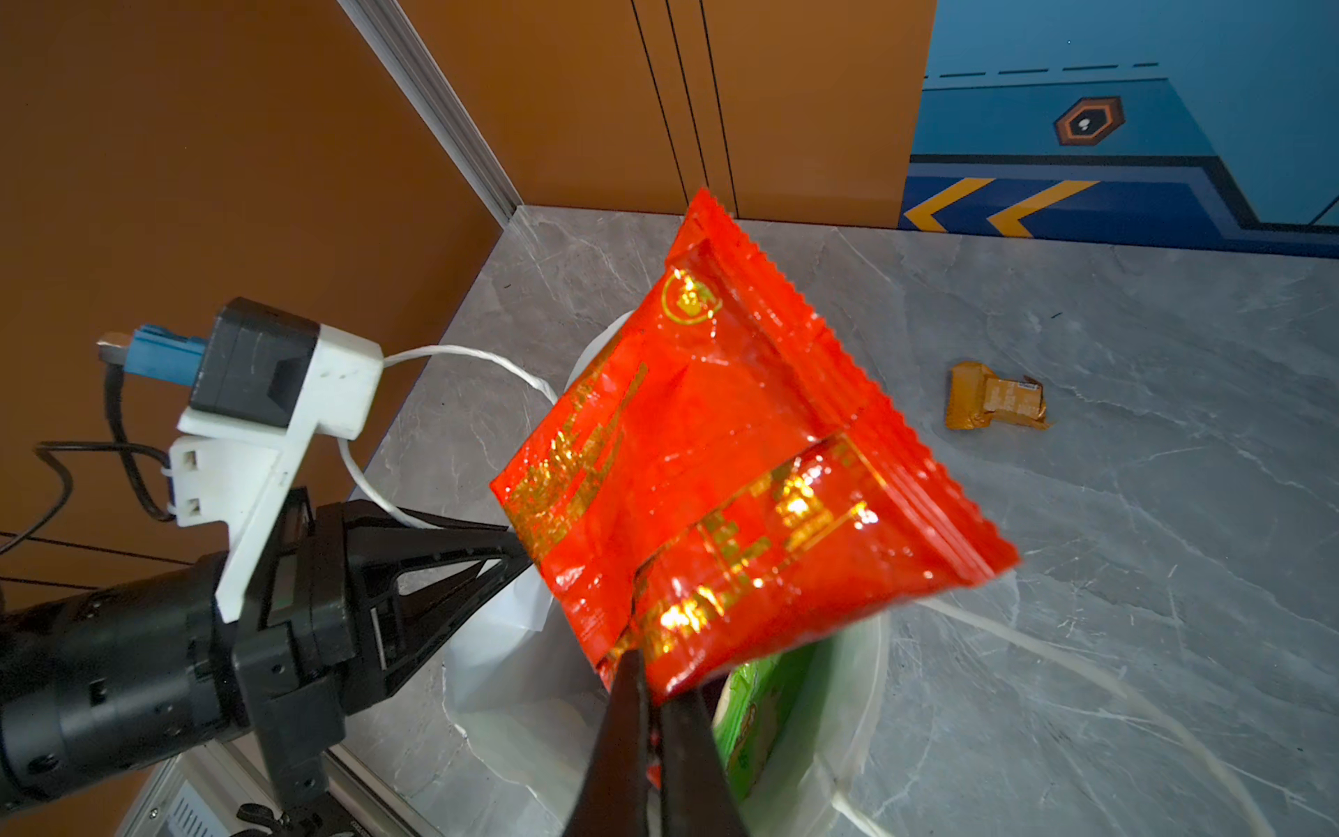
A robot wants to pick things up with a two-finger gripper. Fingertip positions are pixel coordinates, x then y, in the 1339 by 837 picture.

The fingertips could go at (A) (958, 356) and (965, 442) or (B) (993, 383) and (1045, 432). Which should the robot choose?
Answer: A

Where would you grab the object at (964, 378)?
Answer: [[999, 361], [1012, 438]]

